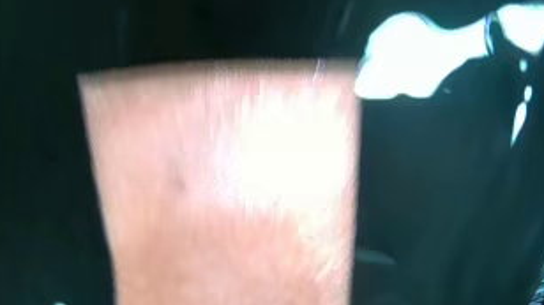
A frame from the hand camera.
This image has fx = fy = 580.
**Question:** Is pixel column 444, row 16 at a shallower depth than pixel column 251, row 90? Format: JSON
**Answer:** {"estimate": false}

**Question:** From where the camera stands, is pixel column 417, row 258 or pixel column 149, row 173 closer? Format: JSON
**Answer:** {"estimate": "pixel column 149, row 173"}

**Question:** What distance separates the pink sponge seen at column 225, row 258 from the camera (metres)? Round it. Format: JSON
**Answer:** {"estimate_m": 0.12}

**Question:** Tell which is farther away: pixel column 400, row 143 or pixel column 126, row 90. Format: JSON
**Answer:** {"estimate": "pixel column 400, row 143"}

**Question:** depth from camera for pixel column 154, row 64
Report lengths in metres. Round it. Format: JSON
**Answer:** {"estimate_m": 0.14}

